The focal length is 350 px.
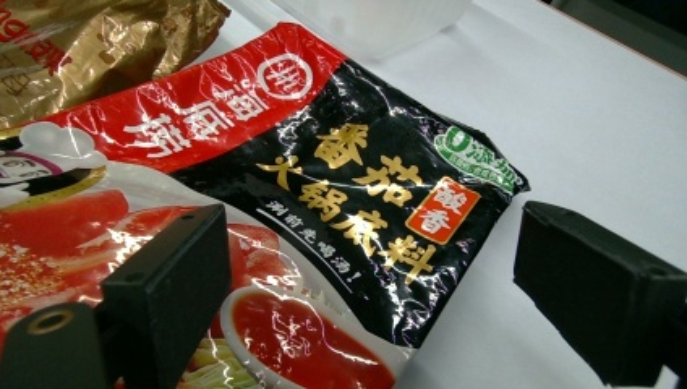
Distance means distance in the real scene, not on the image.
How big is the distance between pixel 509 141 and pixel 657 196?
0.096 meters

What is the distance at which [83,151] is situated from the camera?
4.53 inches

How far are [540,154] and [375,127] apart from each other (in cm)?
12.3

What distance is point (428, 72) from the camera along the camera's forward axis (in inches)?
9.58

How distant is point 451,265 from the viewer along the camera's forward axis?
121 mm

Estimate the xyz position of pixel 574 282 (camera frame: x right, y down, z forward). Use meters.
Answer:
(0.050, 0.019, 0.075)

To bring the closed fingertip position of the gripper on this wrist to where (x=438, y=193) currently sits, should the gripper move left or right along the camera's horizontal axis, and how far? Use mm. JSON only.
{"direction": "right", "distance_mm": 30}

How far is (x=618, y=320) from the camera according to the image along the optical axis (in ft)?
0.212

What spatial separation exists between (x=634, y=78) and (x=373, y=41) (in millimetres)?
249

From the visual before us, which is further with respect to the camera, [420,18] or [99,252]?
[420,18]

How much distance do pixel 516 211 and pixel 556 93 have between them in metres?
0.136

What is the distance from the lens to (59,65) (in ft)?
0.441

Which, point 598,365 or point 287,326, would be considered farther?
point 287,326

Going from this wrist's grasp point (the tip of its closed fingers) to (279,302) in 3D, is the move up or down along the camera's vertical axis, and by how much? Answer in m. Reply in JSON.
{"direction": "down", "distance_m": 0.023}

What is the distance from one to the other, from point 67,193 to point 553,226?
0.127m

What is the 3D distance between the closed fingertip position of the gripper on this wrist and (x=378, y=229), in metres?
0.018

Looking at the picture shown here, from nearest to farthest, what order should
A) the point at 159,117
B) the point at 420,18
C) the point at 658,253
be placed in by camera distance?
the point at 159,117
the point at 658,253
the point at 420,18

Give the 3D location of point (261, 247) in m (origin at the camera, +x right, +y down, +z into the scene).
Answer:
(-0.025, 0.016, 0.107)

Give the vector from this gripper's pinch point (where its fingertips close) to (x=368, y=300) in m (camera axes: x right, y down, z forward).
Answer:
(-0.001, 0.026, -0.004)

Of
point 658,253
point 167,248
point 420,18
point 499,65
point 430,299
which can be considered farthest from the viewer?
point 499,65

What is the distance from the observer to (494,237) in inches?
6.66

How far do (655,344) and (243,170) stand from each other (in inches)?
4.81

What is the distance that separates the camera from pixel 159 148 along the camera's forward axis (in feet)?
0.418

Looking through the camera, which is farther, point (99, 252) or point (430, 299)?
point (430, 299)

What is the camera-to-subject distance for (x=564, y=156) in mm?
220

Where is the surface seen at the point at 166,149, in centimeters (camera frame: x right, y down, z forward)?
(-6.5, -1.6, 12.8)

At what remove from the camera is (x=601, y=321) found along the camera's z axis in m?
0.068
